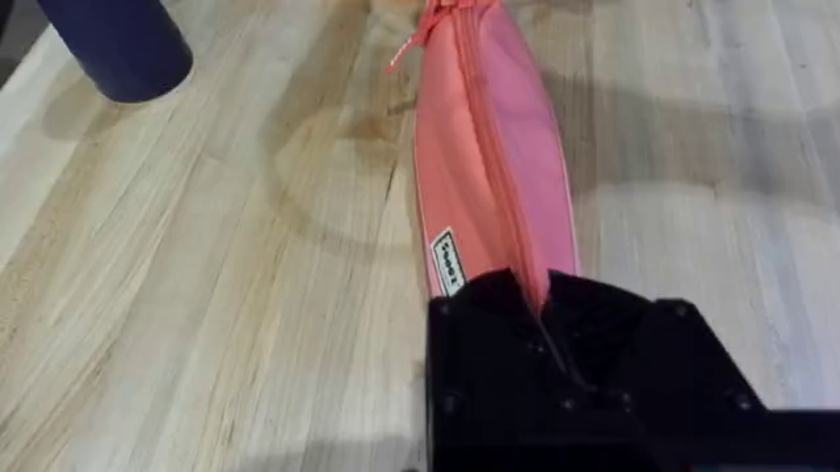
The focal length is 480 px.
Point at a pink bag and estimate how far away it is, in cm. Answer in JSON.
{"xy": [488, 151], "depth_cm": 21.5}
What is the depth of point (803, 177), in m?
0.313
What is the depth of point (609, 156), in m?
0.325
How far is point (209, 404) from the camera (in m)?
0.257
